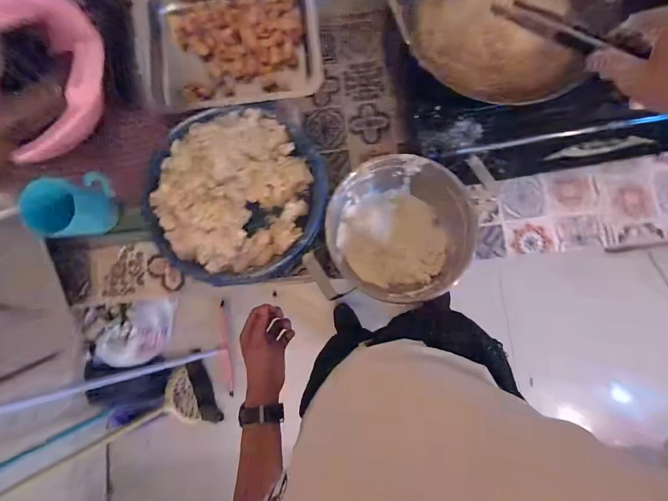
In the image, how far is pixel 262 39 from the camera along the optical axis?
0.627 m

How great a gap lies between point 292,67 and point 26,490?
4.941 ft

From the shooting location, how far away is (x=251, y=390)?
496 millimetres

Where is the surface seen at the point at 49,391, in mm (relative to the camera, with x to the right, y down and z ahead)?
(-1096, 544, 1263)

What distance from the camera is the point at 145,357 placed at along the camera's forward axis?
1.410 meters

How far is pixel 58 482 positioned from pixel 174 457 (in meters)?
0.369

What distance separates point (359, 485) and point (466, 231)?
431 mm

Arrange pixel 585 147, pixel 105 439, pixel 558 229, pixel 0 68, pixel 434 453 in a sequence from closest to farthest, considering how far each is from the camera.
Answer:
pixel 434 453 → pixel 0 68 → pixel 585 147 → pixel 558 229 → pixel 105 439

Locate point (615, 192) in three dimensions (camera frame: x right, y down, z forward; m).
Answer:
(0.581, -0.120, 0.676)

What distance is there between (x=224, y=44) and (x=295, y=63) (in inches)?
5.41

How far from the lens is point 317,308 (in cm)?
146.2

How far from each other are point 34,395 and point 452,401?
155.6cm

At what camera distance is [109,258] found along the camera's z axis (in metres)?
0.643

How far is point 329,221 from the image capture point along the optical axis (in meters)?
0.596

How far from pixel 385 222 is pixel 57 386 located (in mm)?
1474

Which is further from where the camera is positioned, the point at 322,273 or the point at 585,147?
the point at 585,147

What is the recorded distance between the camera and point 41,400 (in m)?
1.234

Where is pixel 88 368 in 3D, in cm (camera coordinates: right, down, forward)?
(-102.1, 49.1, 136.1)

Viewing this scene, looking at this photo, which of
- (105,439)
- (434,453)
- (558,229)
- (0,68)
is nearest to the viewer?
(434,453)

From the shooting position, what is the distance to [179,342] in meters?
1.456

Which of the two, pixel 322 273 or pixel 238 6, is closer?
pixel 322 273

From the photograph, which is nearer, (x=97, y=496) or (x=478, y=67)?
(x=478, y=67)

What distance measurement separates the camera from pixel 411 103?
62.6 cm
